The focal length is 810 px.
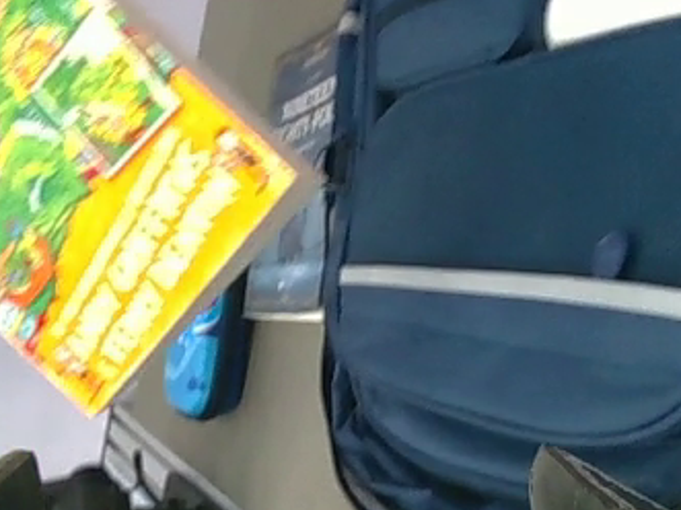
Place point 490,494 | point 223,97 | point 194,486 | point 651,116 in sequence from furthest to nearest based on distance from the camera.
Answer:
1. point 194,486
2. point 490,494
3. point 651,116
4. point 223,97

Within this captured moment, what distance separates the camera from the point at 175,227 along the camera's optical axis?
0.894 feet

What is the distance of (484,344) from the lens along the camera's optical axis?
34.1cm

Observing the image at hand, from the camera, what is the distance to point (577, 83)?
0.340 m

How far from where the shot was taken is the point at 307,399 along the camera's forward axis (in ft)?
1.874

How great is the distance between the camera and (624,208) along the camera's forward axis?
0.305 metres

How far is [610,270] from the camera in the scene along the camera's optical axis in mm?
300

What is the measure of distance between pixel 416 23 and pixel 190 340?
330 millimetres

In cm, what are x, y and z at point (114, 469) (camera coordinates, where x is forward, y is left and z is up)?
(87.1, 25.3, -24.0)

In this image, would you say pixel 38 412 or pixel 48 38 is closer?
pixel 48 38

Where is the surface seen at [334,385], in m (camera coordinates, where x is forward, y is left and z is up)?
(0.460, 0.004, -0.076)

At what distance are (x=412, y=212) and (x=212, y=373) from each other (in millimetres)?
283

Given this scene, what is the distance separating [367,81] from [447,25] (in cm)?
7.1

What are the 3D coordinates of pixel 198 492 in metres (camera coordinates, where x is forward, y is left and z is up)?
(0.686, 0.125, -0.209)

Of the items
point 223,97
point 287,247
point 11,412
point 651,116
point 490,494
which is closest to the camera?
point 223,97

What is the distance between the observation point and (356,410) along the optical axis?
1.456 feet

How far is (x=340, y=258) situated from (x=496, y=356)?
0.464ft

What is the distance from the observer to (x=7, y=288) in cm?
30.0

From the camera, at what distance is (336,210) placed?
0.505m

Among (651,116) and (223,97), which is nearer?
(223,97)

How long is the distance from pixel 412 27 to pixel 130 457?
0.584 meters

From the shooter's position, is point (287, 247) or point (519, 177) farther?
point (287, 247)

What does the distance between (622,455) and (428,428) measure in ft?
0.377
